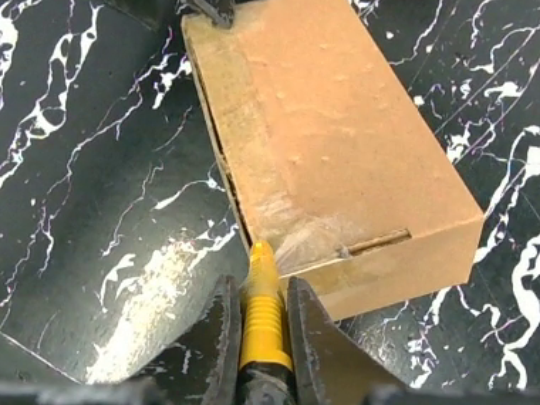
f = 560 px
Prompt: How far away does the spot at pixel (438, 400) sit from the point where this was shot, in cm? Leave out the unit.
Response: 3.4

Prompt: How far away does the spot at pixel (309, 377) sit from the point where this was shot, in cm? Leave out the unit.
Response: 8.3

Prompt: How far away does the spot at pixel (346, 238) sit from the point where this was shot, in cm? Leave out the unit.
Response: 21.1

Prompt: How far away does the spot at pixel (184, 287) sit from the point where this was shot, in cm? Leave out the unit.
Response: 34.3

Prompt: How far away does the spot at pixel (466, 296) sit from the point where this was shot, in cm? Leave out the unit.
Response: 32.3

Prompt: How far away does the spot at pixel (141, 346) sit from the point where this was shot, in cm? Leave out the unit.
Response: 33.8

